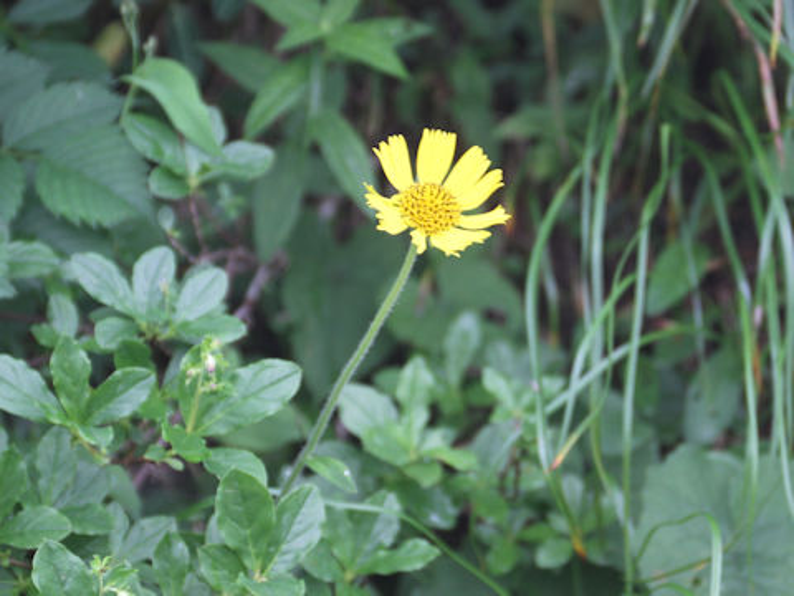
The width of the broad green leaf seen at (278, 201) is 1.7 cm.
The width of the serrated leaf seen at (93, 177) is 3.3 cm.
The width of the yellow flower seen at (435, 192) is 3.9 cm.
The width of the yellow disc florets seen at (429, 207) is 1.6 cm.
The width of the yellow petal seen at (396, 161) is 0.8 cm.
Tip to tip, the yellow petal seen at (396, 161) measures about 1.4 cm.
